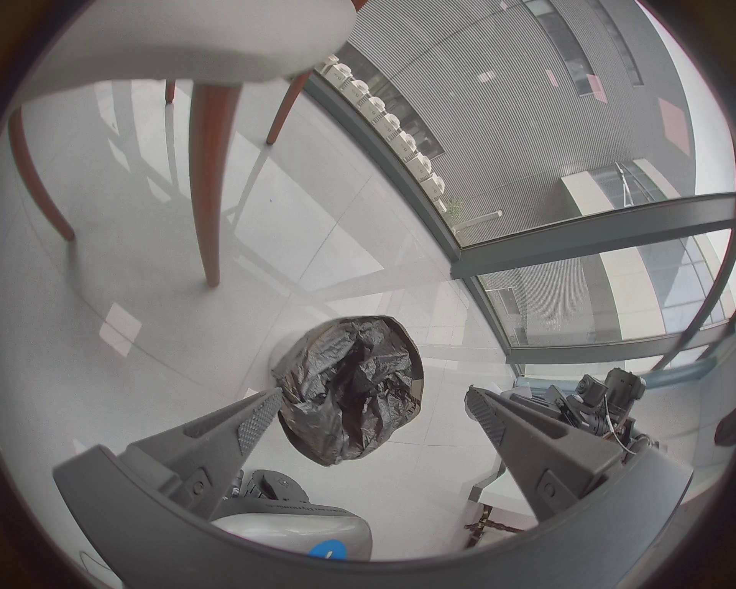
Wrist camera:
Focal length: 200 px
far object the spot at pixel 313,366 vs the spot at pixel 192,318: The spot at pixel 192,318.
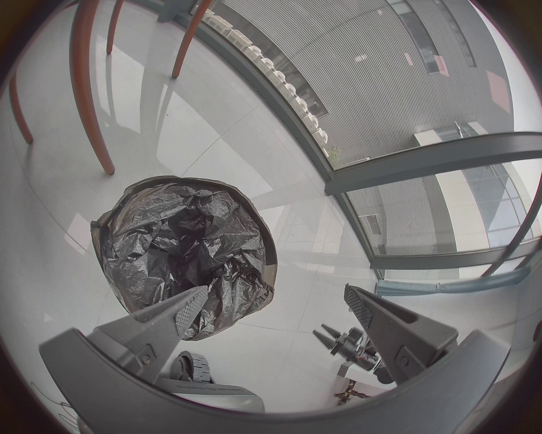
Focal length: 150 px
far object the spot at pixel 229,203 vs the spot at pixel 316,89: The spot at pixel 316,89.
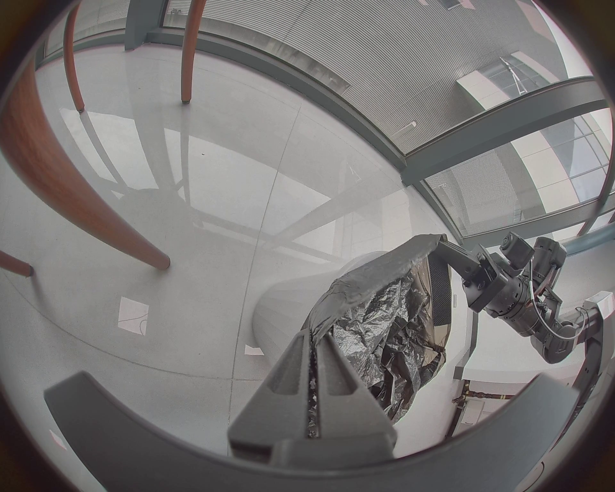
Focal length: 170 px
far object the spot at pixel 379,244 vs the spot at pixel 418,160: The spot at pixel 418,160.
